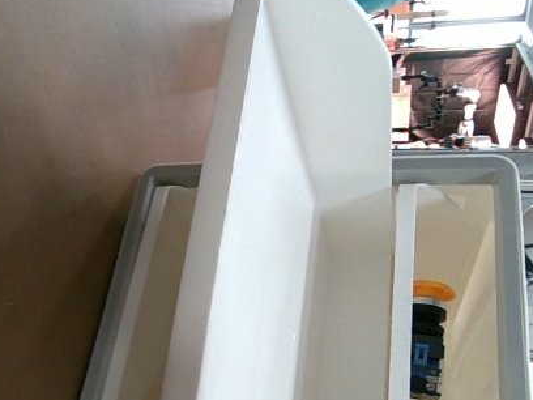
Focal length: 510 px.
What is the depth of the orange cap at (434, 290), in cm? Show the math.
Physical span ≈ 3.0 cm
Edges: (412, 286), (455, 294)
Span in pixels = √((455 − 412)² + (294 − 286)²) = 44 px
Depth = focal length × physical span ÷ span in pixels = 510 × 3.0 ÷ 44 = 34.8 cm
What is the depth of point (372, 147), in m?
0.329
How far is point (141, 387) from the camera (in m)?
0.383
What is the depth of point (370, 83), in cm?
29.9
